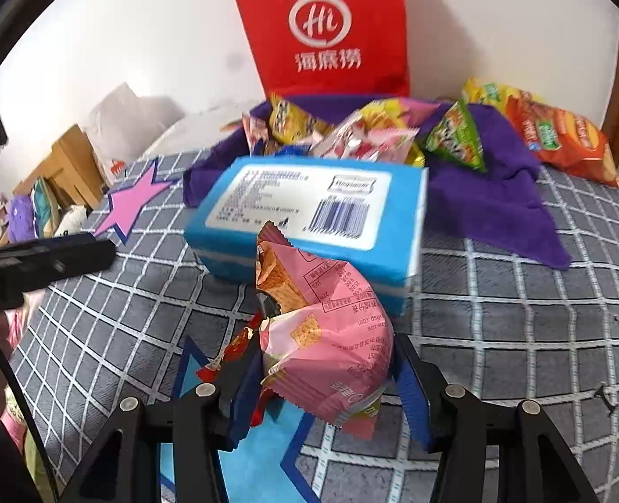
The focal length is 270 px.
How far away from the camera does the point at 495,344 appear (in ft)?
0.447

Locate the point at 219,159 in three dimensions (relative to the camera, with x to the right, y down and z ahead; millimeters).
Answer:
(-99, -102, 274)

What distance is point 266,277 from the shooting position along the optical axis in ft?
0.359

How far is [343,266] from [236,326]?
0.363ft

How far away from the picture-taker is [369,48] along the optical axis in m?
0.281

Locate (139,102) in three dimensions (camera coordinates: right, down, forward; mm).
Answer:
(-403, -352, 469)

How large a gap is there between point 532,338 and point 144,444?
0.214 metres

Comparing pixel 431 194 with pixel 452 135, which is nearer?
pixel 431 194

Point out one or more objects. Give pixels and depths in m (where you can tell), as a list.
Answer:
- blue star [255,475]: 0.114 m
- blue tissue pack [320,216]: 0.153 m
- small red wrapper [233,348]: 0.156 m
- pink snack packet [325,339]: 0.092 m
- red paper bag [325,32]
- orange chip bag [562,142]

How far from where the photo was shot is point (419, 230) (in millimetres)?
137

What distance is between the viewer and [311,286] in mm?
106

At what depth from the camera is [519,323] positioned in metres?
0.140

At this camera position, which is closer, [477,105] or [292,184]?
[292,184]

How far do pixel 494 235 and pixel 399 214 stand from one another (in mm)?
100

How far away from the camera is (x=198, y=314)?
19.7 cm

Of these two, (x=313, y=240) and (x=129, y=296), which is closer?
(x=313, y=240)

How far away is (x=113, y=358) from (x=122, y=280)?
3.58 inches

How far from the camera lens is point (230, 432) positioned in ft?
0.196
